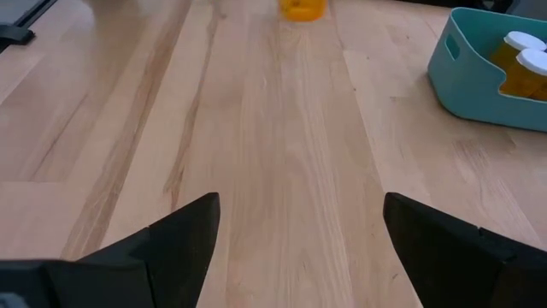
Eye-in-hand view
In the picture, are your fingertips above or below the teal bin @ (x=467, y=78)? Below.
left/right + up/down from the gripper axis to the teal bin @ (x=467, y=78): Right: 20 centimetres, then up: 3 centimetres.
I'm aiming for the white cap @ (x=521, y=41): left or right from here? Right.
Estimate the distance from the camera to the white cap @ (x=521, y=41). 34 centimetres.
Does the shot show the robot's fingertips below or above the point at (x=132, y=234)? Above.
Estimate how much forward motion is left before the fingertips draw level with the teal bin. 22 centimetres.
